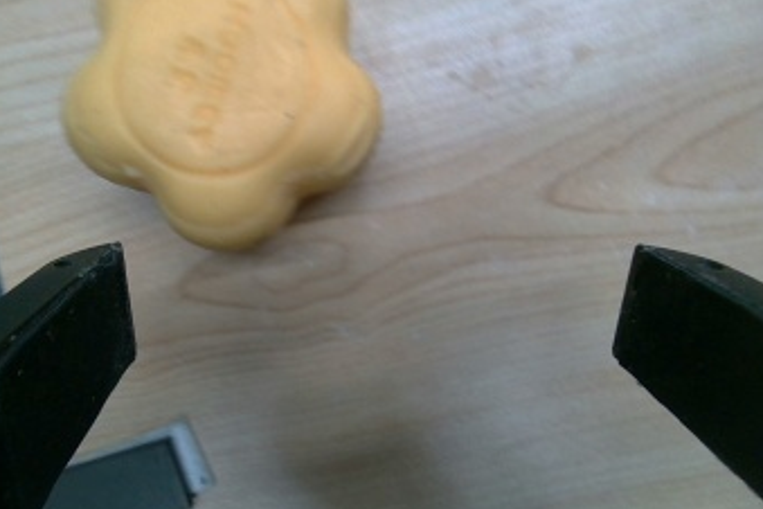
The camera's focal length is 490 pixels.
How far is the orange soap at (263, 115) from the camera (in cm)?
9.6
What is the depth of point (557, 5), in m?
0.121
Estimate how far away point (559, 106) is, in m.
0.123
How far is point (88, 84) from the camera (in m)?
0.094
